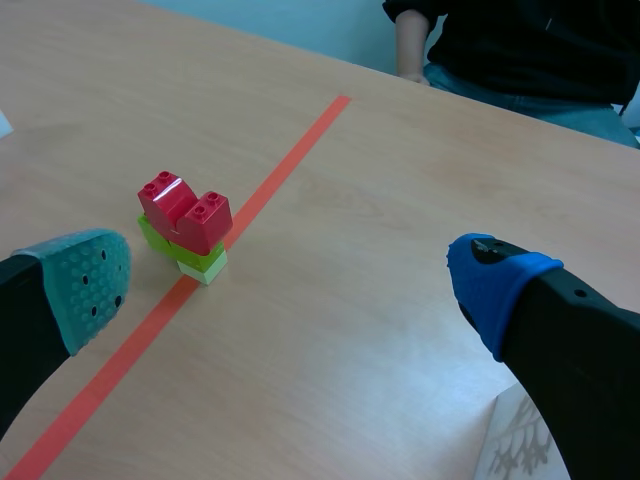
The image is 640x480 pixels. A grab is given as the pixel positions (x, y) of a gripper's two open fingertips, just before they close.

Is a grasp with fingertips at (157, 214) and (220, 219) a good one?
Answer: No

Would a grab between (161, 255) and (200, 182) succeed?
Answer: Yes

